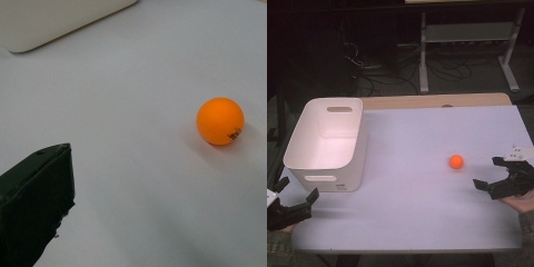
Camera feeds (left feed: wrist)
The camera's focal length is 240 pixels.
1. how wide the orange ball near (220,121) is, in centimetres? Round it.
4 centimetres
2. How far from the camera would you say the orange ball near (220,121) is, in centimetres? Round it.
19 centimetres
